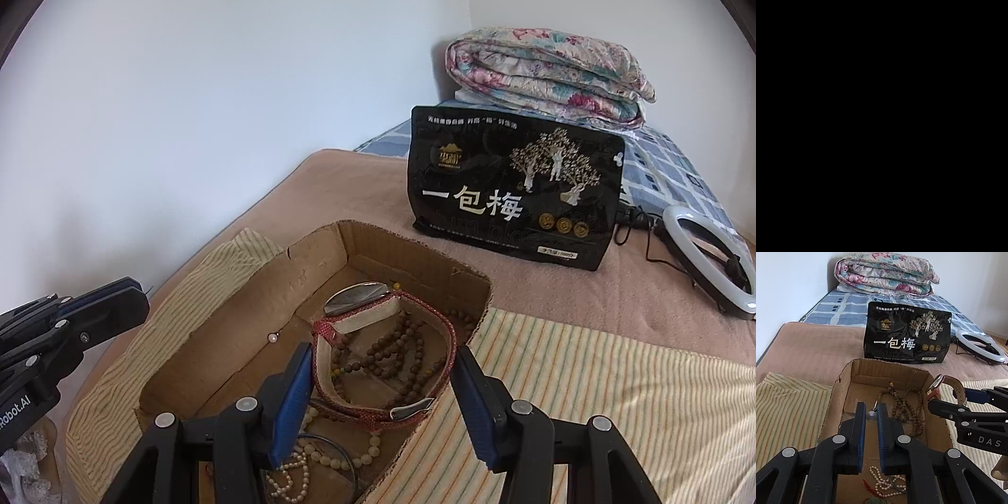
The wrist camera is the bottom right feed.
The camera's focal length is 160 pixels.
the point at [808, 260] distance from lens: 537mm
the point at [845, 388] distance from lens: 301mm
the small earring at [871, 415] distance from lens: 125mm
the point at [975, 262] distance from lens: 1201mm
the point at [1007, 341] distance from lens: 1637mm
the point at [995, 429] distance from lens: 111mm
